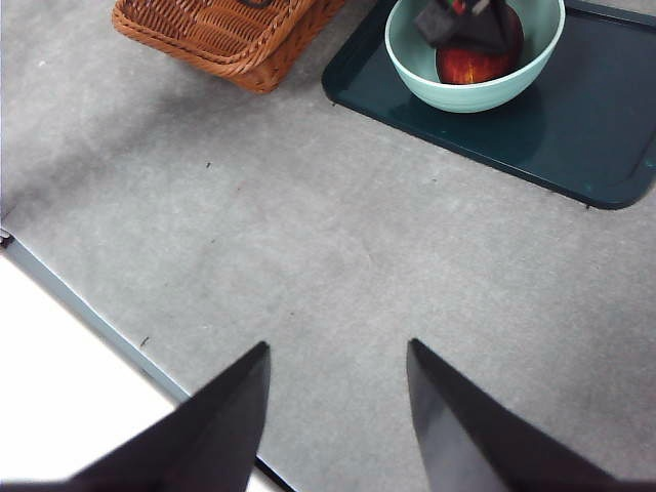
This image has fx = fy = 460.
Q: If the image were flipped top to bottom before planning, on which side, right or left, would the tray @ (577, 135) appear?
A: Right.
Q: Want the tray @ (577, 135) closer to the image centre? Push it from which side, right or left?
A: Right.
